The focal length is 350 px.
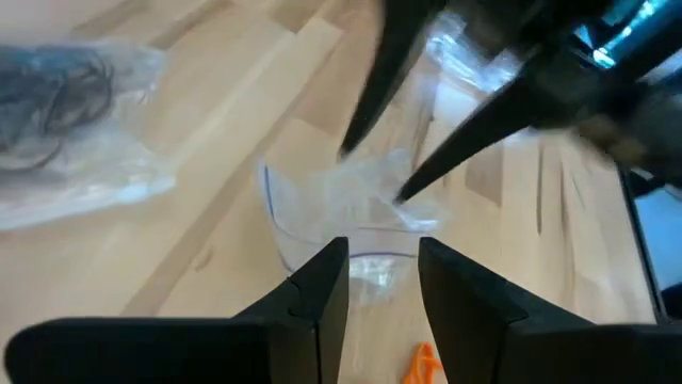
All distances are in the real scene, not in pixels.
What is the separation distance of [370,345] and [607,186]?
15.80 inches

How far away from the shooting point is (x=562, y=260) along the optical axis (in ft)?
1.094

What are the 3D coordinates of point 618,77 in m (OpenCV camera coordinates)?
(0.102, -0.044, 0.127)

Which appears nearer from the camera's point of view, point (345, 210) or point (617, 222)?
point (345, 210)

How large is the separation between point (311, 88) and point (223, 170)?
131mm

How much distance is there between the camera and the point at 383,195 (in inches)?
11.64

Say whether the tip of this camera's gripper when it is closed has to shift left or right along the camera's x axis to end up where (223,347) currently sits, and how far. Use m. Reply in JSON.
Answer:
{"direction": "left", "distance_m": 0.022}

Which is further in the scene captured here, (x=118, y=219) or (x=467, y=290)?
(x=118, y=219)

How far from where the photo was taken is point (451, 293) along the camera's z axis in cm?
7.5

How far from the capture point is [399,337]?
0.235m

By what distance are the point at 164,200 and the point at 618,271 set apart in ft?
1.415

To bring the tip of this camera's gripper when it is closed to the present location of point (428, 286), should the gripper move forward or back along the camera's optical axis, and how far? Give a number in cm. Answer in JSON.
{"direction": "back", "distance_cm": 2.0}

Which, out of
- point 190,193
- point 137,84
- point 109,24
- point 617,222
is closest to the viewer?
point 190,193

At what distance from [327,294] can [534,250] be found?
1.054 ft

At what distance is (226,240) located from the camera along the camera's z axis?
0.745 ft

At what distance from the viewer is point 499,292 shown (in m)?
0.068

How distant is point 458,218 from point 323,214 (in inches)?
5.12

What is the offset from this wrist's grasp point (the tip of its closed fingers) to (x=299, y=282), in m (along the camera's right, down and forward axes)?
(-0.019, -0.001, -0.036)

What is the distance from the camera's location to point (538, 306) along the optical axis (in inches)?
2.47

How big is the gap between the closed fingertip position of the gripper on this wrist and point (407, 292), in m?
0.160

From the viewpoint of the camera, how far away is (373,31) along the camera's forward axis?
1.411 ft

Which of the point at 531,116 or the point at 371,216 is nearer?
the point at 531,116

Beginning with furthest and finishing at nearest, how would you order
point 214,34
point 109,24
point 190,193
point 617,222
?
point 617,222
point 214,34
point 109,24
point 190,193

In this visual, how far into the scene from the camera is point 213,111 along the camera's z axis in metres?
0.277

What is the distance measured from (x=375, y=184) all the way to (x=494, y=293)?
0.767 feet

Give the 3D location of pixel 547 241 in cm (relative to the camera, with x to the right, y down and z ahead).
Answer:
(20.2, 4.6, 34.1)

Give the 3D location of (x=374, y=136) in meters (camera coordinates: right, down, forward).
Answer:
(0.029, -0.057, 0.330)
